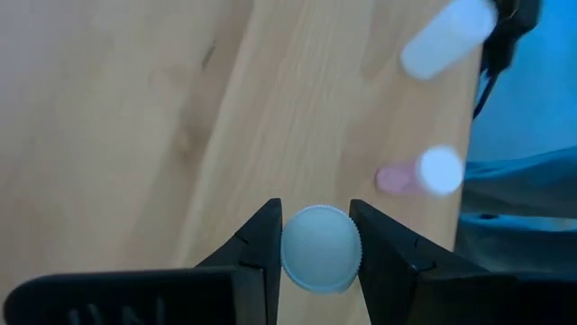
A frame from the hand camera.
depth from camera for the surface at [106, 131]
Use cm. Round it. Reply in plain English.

The estimated depth of the surface at [106, 131] from the camera is 23 centimetres.

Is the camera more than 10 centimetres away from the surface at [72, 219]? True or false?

true

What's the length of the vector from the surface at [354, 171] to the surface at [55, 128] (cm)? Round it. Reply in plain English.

As the crow flies, the surface at [354, 171] to the surface at [55, 128] is 23 centimetres.

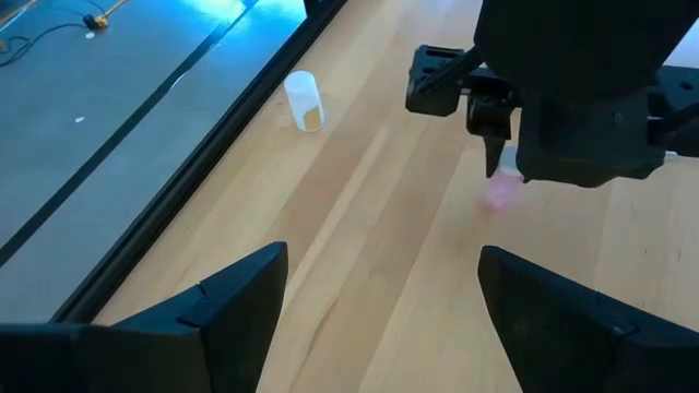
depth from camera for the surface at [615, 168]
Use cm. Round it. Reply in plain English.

The estimated depth of the surface at [615, 168] from the camera is 16 centimetres.

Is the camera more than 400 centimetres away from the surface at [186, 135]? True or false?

false

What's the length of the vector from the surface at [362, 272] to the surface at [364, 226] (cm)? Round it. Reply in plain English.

As the crow flies, the surface at [362, 272] to the surface at [364, 226] is 5 centimetres.

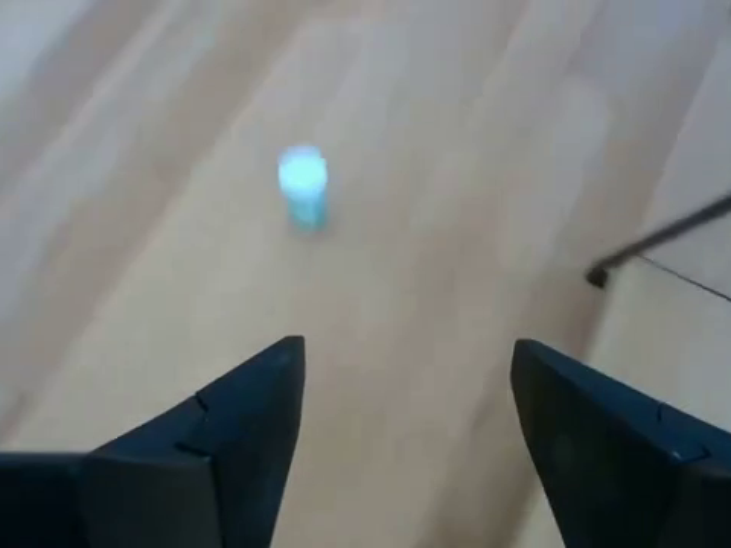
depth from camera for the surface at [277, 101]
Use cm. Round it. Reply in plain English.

The estimated depth of the surface at [277, 101] from the camera is 35 centimetres.

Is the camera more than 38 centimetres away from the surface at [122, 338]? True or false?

false

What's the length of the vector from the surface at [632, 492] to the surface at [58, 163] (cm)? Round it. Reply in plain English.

As the crow flies, the surface at [632, 492] to the surface at [58, 163] is 37 centimetres.

